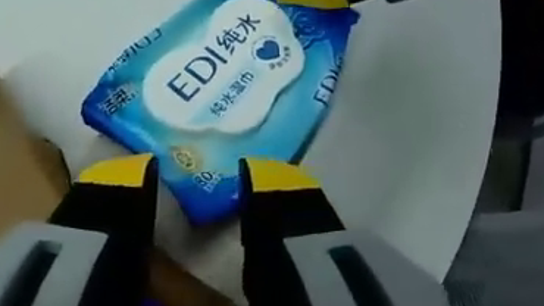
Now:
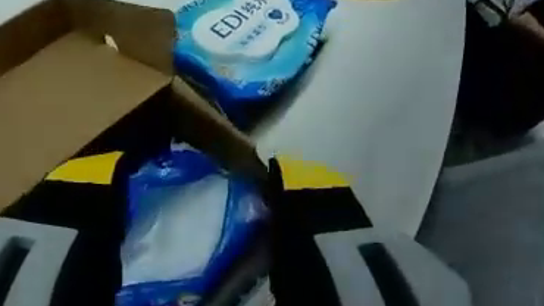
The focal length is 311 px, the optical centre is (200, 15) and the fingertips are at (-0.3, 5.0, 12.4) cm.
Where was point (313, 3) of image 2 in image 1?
[327, 24]
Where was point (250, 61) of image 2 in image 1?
[227, 138]
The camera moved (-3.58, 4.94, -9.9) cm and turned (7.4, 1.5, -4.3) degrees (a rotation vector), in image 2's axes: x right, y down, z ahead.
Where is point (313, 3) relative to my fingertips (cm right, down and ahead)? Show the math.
Same point in image 1: (327, 24)
Lens distortion: small
With the camera's turn undone = (327, 24) rotated by (-7.4, -1.5, 4.3) degrees = (317, 74)
Parallax in y = 74 - 3 = 71 px
Pixels from centre = 74 - 15 = 59 px
Depth = (focal length * move down - pixels from centre * move ahead) / parallax = (311 * 4.94 - 59 * (-9.9)) / 71 = (1536.34 - (-584.1)) / 71 = 2120.44 / 71 = 29.9 cm
Right of the camera ~ 11.5 cm
Down from the camera ~ -1.2 cm
From the fingertips = (right, down, depth) - fingertips = (11.5, -1.2, 29.9) - (-0.3, 5.0, 12.4) = (11.8, -6.2, 17.5) cm
Between the fingers? no
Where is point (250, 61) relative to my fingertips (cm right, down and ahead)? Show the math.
Same point in image 1: (227, 138)
Lens distortion: small
With the camera's turn undone = (227, 138) rotated by (-7.4, -1.5, 4.3) degrees = (209, 188)
Parallax in y = 188 - 61 = 127 px
Pixels from centre = 188 - 15 = 173 px
Depth = (focal length * move down - pixels from centre * move ahead) / parallax = (311 * 4.94 - 173 * (-9.9)) / 127 = (1536.34 - (-1712.7)) / 127 = 3249.04 / 127 = 25.6 cm
Right of the camera = (x - centre x) * depth / focal length = (250 - 200) * 25.6 / 311 = 4.1 cm
Down from the camera = (y - centre y) * depth / focal length = (61 - 15) * 25.6 / 311 = 3.8 cm
From the fingertips = (right, down, depth) - fingertips = (4.1, 3.8, 25.6) - (-0.3, 5.0, 12.4) = (4.4, -1.2, 13.2) cm
Between the fingers? no
